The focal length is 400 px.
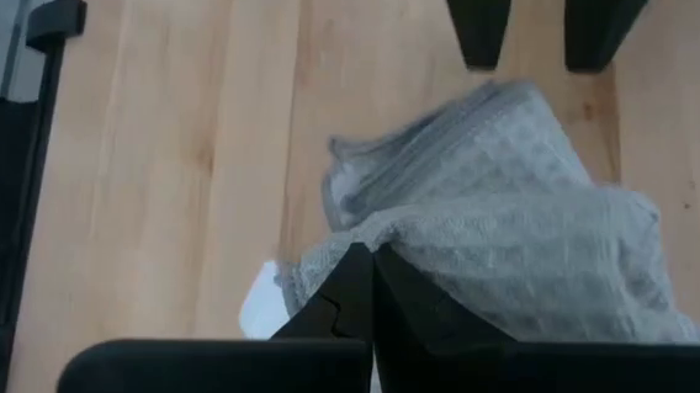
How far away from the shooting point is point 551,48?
0.16m

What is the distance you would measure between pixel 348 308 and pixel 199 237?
165 mm

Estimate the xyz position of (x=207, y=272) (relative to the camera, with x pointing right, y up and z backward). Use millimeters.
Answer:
(-74, -40, -206)

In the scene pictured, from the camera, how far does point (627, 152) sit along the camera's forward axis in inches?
5.88

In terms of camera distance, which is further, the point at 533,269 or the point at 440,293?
the point at 533,269

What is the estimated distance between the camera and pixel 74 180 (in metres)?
0.26

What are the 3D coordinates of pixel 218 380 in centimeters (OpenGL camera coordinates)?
(-1.2, -1.6, -3.5)

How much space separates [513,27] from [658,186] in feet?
0.28

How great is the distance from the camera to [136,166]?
23.7 cm

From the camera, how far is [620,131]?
0.15 meters

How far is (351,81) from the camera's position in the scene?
19.3 centimetres

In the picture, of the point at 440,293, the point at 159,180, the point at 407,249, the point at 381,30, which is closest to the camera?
the point at 440,293

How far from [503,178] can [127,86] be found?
0.23 m

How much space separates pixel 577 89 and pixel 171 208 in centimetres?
20.6

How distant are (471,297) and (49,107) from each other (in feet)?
1.02

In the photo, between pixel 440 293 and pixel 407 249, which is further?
pixel 407 249

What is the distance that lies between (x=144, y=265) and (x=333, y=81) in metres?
0.15

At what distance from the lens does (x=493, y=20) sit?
4.21 inches

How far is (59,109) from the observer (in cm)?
27.1

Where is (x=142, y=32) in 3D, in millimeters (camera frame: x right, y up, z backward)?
(-135, 106, -252)

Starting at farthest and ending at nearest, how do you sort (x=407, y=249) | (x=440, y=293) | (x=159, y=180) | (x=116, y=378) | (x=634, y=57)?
(x=159, y=180), (x=634, y=57), (x=407, y=249), (x=440, y=293), (x=116, y=378)

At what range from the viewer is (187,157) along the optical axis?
0.22 meters

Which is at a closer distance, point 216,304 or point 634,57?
point 634,57
